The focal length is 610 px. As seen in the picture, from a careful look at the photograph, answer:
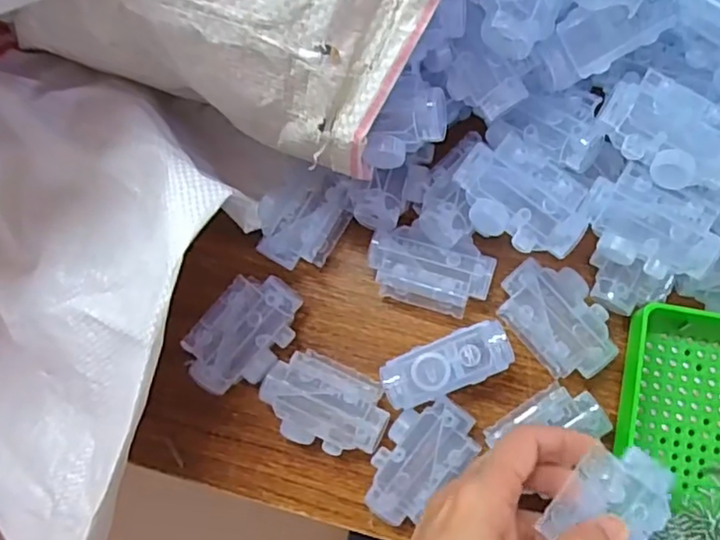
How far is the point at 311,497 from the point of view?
0.353m

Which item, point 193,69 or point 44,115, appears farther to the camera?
point 44,115

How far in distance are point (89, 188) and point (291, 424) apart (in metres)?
0.157

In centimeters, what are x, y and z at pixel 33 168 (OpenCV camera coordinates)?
(-15.9, -5.0, 32.1)

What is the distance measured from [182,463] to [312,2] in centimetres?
26.3

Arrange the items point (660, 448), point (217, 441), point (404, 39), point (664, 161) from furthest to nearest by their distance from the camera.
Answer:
point (217, 441), point (660, 448), point (664, 161), point (404, 39)

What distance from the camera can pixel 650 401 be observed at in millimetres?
316

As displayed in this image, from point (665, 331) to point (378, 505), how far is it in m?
0.183

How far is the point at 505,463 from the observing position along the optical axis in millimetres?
257

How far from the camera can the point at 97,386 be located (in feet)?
1.017

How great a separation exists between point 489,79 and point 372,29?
0.219 ft

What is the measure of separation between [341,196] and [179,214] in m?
0.098

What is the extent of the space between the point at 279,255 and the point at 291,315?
0.035 m

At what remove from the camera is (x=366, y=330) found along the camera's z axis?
36.0cm

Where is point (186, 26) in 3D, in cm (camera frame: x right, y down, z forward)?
(-7.0, -10.0, 26.0)

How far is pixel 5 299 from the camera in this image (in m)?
0.338

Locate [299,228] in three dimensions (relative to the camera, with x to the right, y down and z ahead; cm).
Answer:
(-3.2, -2.3, 34.6)

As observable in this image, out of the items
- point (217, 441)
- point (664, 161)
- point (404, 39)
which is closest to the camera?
point (404, 39)

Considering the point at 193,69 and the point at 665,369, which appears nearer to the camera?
the point at 193,69

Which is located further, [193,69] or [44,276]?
[44,276]

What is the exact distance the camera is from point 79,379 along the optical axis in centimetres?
32.2

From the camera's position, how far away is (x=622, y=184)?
0.971ft

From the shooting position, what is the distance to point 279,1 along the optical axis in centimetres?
24.8
